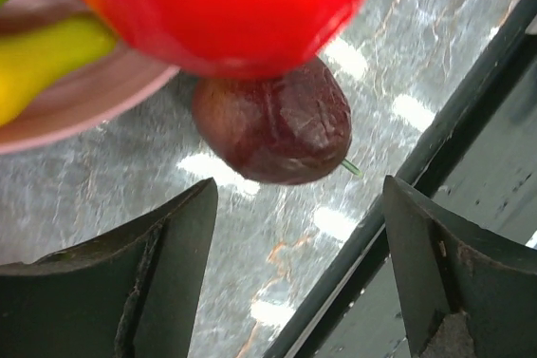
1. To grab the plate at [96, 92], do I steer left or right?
left
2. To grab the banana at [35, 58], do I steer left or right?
left
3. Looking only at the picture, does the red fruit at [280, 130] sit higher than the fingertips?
yep
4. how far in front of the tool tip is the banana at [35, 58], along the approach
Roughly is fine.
~1 centimeter
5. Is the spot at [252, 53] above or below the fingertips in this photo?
above
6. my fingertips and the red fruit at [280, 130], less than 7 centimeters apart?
yep
